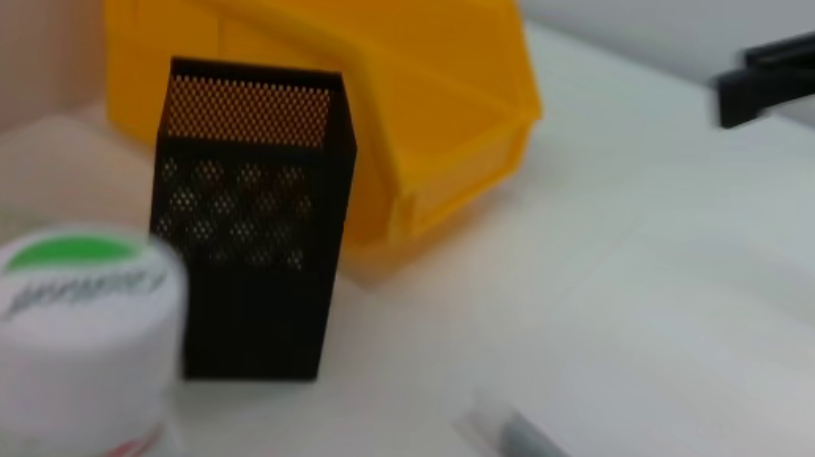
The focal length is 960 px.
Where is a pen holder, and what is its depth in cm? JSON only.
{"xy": [257, 148], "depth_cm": 34.7}
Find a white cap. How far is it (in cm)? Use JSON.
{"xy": [74, 311], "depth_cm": 14.3}
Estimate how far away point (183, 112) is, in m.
0.411
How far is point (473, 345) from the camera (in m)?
0.436
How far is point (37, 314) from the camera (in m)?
0.142
